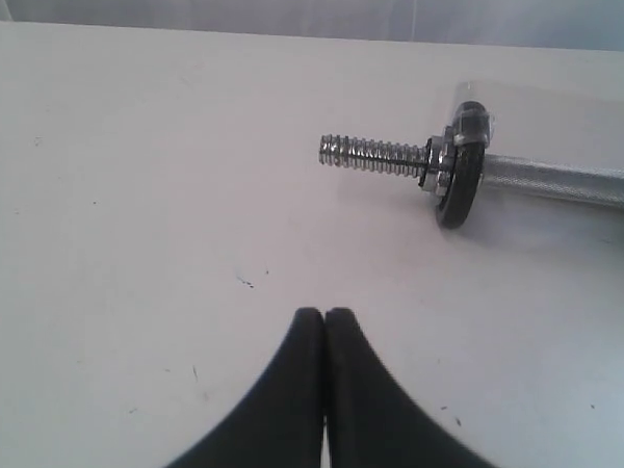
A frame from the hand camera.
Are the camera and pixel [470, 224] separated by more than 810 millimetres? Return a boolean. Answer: False
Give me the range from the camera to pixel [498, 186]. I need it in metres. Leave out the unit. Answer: 0.374
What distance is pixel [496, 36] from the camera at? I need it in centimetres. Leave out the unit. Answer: 72.5
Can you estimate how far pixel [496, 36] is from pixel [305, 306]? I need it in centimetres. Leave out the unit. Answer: 58.6
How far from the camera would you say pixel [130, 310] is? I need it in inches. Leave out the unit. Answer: 12.3
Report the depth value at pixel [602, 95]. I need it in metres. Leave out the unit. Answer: 0.578
